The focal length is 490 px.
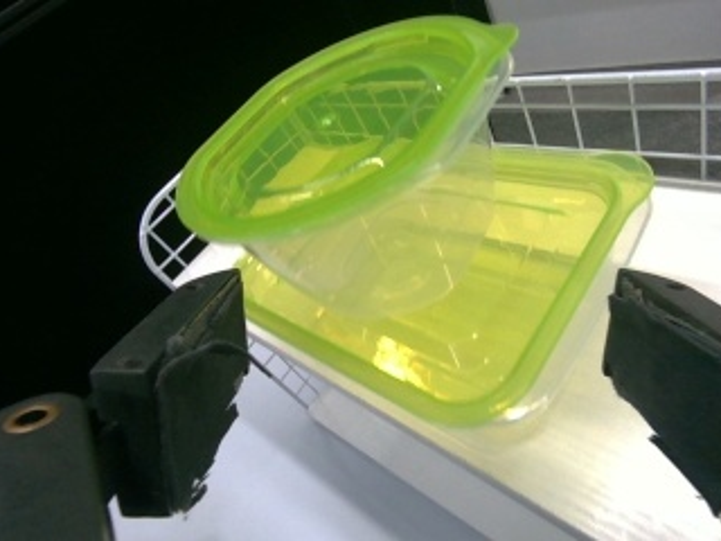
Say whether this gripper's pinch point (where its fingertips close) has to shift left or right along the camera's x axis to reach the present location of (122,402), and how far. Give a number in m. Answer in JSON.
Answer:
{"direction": "left", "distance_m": 0.046}

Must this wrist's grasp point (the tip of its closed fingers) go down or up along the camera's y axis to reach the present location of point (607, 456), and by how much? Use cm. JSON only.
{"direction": "down", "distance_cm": 5.2}

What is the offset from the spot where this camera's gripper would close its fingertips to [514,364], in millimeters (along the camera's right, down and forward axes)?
(29, 20, 25)

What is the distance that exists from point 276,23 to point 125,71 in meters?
0.403

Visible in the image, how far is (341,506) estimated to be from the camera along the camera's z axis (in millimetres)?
401

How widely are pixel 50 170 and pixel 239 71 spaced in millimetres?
486

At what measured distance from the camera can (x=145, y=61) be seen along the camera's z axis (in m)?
1.074

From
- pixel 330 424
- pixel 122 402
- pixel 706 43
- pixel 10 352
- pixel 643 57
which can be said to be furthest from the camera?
pixel 643 57

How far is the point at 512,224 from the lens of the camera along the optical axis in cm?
18.0

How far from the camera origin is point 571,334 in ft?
0.442

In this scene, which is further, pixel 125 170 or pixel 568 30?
pixel 568 30

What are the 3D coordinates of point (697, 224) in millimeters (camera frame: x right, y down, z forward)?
(134, -18, 188)

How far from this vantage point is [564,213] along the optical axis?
0.170m

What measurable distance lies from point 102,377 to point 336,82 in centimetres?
15.3

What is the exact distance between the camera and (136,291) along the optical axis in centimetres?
118.0

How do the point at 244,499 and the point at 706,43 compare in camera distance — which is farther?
the point at 706,43

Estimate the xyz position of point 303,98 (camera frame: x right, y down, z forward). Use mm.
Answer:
(-22, -68, 194)

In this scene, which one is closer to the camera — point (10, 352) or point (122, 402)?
point (122, 402)

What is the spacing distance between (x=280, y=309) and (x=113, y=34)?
106.7 centimetres

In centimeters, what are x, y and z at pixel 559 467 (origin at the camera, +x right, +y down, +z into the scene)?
(6.4, 6.4, 15.4)

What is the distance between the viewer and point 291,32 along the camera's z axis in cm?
128.8

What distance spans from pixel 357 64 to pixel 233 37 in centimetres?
115.5

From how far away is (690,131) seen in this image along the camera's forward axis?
52.99 inches

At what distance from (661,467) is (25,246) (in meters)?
1.161

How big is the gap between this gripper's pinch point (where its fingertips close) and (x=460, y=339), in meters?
0.050

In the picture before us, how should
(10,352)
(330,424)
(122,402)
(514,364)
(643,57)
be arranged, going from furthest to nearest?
1. (643,57)
2. (10,352)
3. (330,424)
4. (514,364)
5. (122,402)

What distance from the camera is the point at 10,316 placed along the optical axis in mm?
1018
